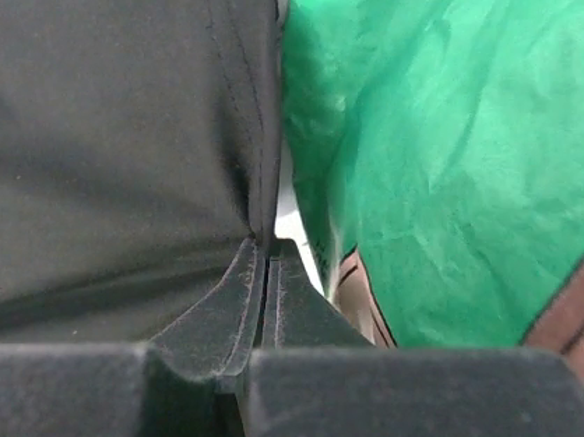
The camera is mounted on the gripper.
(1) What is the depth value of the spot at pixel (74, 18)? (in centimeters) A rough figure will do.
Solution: about 16 cm
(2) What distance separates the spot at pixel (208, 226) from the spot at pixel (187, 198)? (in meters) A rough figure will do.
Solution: about 0.01 m
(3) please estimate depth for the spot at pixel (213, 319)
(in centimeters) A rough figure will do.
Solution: about 9 cm
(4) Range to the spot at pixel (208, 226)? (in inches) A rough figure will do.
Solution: about 7 in
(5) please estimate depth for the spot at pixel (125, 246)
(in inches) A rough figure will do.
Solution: about 7 in
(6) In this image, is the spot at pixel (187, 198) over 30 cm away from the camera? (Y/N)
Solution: N
